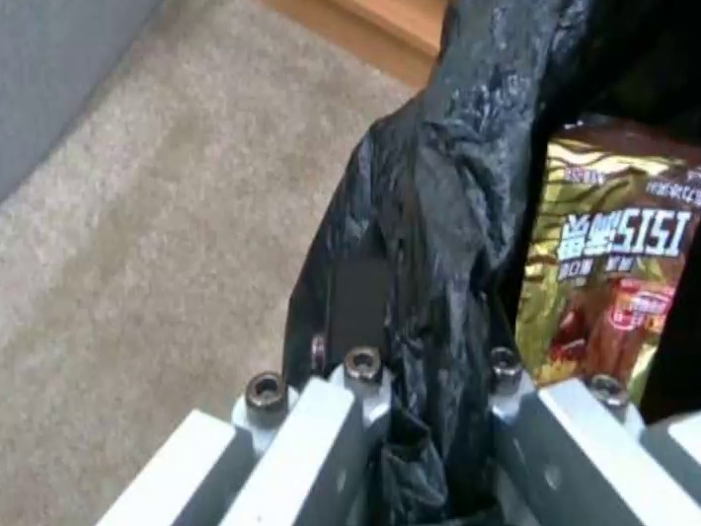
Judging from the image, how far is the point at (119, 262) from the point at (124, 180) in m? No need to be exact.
0.08 metres
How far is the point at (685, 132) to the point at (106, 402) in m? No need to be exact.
Approximately 0.42 metres.
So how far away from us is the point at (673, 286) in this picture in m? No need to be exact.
Approximately 0.19 metres.
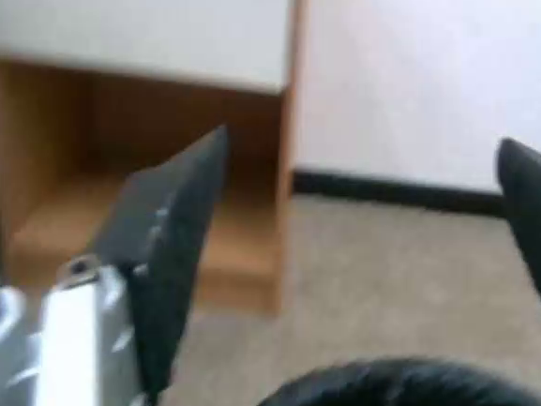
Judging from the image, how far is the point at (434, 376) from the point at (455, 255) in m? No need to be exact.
0.65 metres
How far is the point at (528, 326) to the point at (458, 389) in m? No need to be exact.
Approximately 0.57 metres.
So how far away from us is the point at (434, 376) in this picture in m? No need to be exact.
Approximately 0.28 metres.
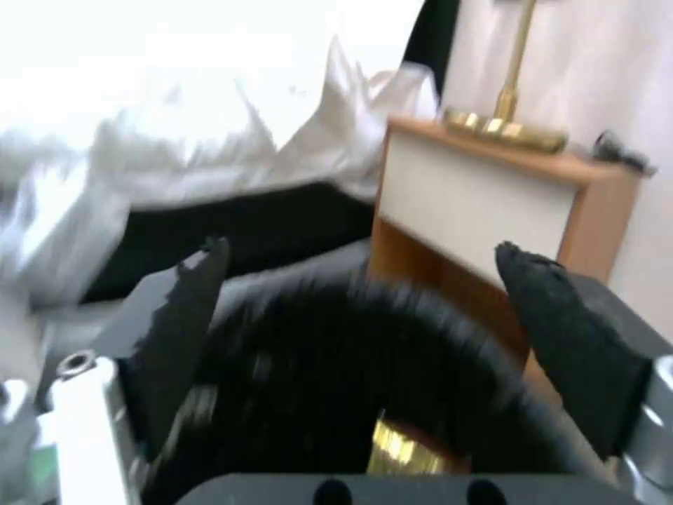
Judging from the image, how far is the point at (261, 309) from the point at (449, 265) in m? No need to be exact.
0.82 metres
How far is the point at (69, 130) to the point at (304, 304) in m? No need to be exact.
Approximately 0.39 metres.
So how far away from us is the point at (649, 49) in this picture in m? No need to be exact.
Approximately 0.66 metres.
